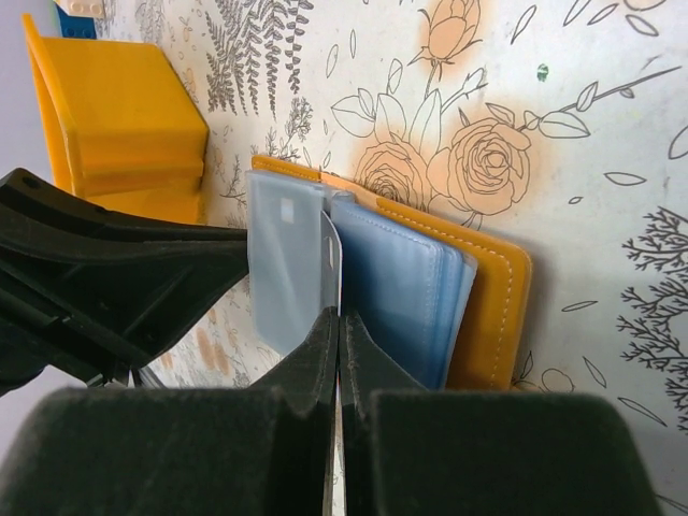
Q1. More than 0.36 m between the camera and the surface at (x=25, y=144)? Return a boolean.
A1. True

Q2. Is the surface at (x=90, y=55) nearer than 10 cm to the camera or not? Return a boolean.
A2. False

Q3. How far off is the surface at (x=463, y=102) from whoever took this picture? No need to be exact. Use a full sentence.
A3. In camera coordinates, the surface at (x=463, y=102) has a depth of 12 cm.

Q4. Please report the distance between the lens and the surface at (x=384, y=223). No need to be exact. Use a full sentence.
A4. Measured from the camera, the surface at (x=384, y=223) is 13 cm away.

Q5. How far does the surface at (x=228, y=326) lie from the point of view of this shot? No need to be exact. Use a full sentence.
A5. The range from the camera to the surface at (x=228, y=326) is 32 cm.

